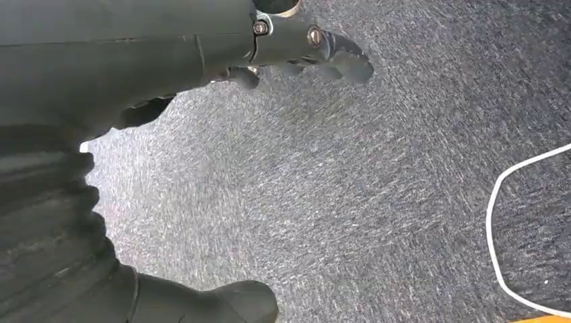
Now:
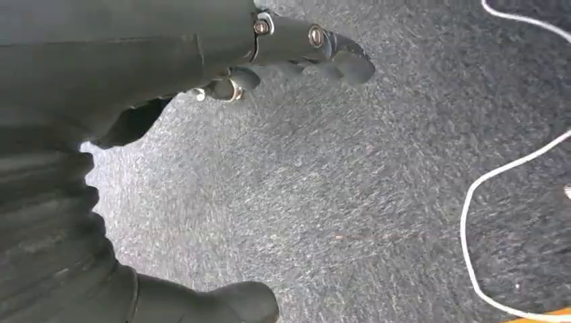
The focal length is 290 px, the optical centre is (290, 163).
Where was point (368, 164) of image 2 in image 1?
[388, 151]
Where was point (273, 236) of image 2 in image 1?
[287, 222]
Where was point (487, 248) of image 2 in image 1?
[515, 242]
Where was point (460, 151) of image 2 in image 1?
[488, 139]
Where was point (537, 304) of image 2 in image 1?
[568, 301]
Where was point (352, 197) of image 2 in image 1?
[370, 184]
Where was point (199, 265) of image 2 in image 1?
[211, 248]
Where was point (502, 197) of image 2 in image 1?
[533, 189]
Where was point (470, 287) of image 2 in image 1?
[494, 281]
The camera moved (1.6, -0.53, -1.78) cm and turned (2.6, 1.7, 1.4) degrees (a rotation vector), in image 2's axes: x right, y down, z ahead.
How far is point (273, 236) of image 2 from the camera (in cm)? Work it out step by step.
Match in image 1: (287, 222)
Lens distortion: small
Without the rotation = (287, 222) rotated by (-2.6, -1.7, -1.4) degrees = (280, 236)
Parallax in x = 280 - 273 = 7 px, too small to triangulate
Estimated depth ≈ 68.4 cm
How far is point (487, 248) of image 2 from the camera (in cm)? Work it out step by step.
Match in image 1: (515, 242)
Lens distortion: small
Without the rotation = (515, 242) rotated by (-2.6, -1.7, -1.4) degrees = (506, 249)
Parallax in x = 506 - 487 = 19 px
Pixels from centre = 506 - 290 = 216 px
Depth = (focal length · move right - pixels from centre · move ahead) / parallax = (290 · 1.6 - 216 · (-1.78)) / 19 = (464 - (-384.48)) / 19 = 848.48 / 19 = 44.7 cm
